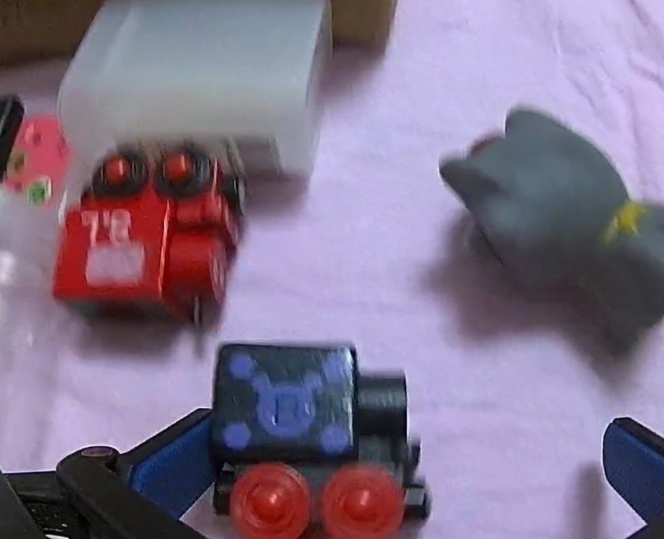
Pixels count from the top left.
pixel (5,503) vs pixel (391,176), which is further away pixel (391,176)
what depth is pixel (28,43) at about 22 cm
Length of the straight line joining pixel (5,503) and pixel (602,497)? about 15 cm
Am I right that pixel (42,190) is closer to the camera than pixel (602,497), or not? Return a boolean. false
If I'm looking through this camera, how far away is pixel (490,276)? about 18 cm
